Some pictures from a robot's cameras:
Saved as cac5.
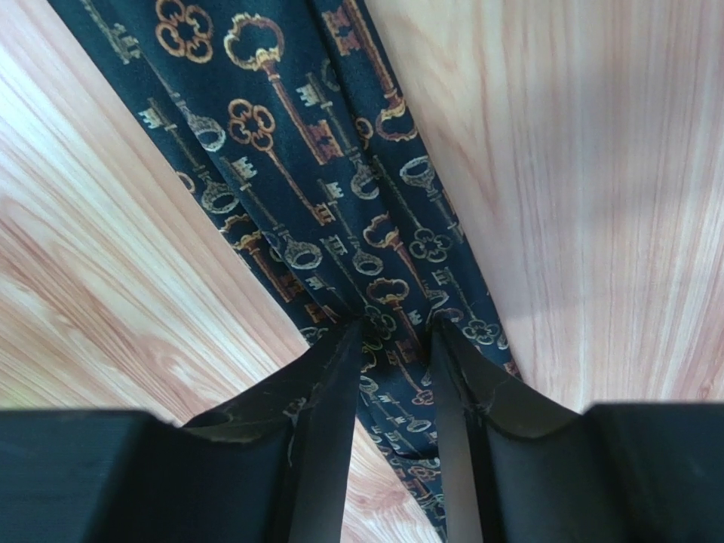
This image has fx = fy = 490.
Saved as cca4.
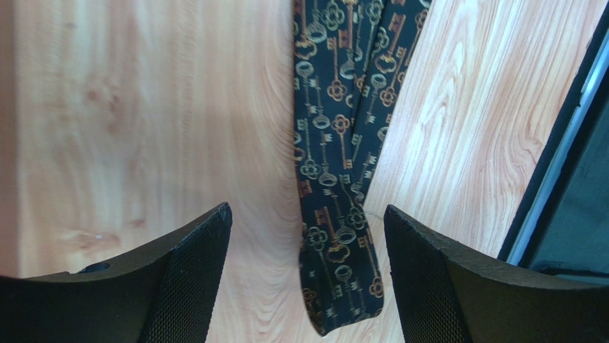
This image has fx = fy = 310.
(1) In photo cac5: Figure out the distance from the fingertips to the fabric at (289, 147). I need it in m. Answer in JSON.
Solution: {"estimate_m": 0.065}
